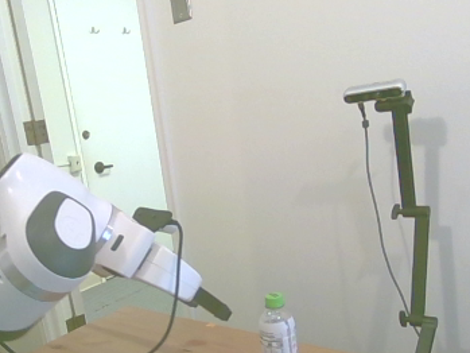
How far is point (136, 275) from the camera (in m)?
0.630
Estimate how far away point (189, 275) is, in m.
0.644
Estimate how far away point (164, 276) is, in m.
0.631
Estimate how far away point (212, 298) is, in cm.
72.0
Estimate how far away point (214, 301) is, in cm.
72.4
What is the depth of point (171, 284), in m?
0.635
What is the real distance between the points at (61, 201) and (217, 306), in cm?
26.6
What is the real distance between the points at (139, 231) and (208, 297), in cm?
14.6
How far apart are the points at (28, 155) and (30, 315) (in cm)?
18.4
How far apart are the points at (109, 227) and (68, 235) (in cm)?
9.2
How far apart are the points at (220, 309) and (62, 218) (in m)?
0.269
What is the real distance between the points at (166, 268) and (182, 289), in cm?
3.3
